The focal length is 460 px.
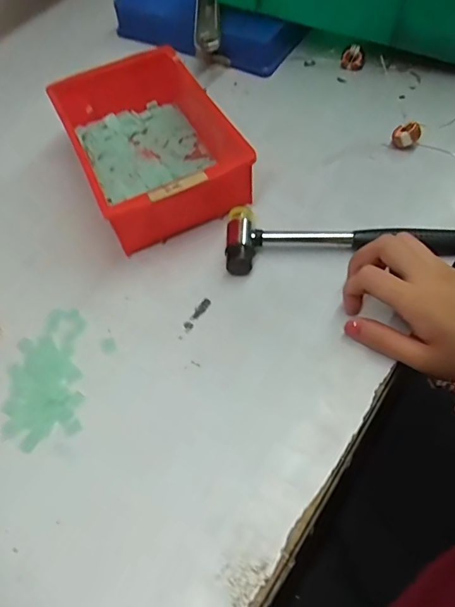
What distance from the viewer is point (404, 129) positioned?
43.8cm

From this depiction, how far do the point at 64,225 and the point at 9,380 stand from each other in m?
0.152

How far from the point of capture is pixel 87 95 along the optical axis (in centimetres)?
47.1

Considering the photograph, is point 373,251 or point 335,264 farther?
point 335,264

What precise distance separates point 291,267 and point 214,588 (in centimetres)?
23.5

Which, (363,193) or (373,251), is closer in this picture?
(373,251)

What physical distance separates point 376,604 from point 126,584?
23.6 cm

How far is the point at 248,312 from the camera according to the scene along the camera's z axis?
1.223ft

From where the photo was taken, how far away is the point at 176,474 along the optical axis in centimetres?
30.8

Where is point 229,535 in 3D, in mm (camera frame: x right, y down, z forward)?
(1, 143, 284)

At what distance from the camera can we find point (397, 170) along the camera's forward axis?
0.447m

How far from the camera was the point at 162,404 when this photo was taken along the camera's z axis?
334 mm

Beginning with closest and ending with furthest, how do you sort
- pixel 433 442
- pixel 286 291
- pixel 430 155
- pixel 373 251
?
1. pixel 373 251
2. pixel 286 291
3. pixel 430 155
4. pixel 433 442

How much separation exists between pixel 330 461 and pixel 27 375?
0.231 m

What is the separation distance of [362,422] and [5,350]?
0.277 metres

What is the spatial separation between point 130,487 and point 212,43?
464 mm

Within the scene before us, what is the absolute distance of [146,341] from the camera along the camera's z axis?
14.32 inches

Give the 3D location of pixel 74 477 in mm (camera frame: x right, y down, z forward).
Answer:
(-102, 116, 309)

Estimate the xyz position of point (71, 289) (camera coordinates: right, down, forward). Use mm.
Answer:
(-136, -12, 400)

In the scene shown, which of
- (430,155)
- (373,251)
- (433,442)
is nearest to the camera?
(373,251)

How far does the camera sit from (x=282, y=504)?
291 millimetres

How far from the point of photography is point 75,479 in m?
0.308

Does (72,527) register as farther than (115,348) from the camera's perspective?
No
